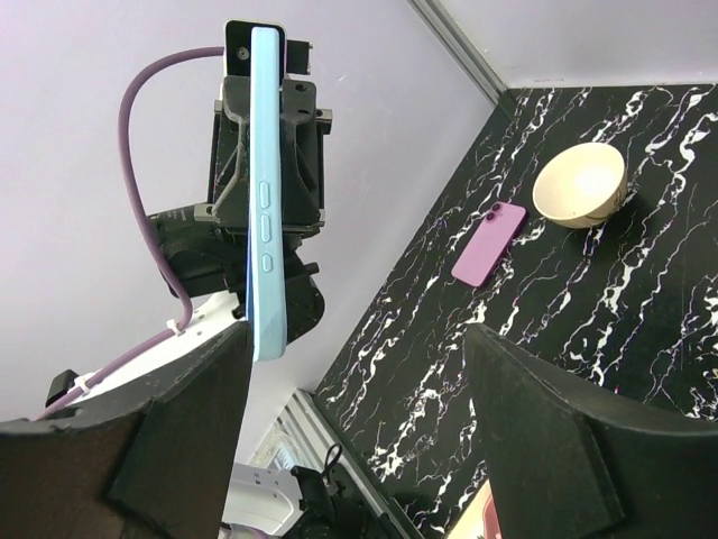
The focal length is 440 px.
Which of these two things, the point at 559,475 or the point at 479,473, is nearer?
the point at 559,475

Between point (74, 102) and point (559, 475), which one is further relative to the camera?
point (74, 102)

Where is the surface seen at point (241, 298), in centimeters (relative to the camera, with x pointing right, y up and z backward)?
(-10.5, -2.1, -38.0)

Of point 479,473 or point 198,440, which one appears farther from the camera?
point 479,473

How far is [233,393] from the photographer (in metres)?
0.127

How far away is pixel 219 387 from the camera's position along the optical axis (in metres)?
0.113

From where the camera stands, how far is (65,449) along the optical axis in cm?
5.5

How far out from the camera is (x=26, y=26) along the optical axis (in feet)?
1.754

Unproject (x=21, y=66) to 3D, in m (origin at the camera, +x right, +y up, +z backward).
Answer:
(-0.428, 0.260, -0.545)

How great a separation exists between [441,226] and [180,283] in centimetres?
56.0

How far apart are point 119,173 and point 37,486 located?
2.230 feet

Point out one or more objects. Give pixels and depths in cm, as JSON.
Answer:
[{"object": "lilac phone", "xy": [489, 243], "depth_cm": 70.5}]

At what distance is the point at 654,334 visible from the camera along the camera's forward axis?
0.483 meters

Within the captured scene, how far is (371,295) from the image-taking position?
34.14 inches

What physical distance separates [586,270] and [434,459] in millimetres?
329

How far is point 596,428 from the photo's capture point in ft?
0.216

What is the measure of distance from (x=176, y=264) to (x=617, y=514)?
324mm

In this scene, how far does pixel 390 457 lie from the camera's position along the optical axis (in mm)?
664
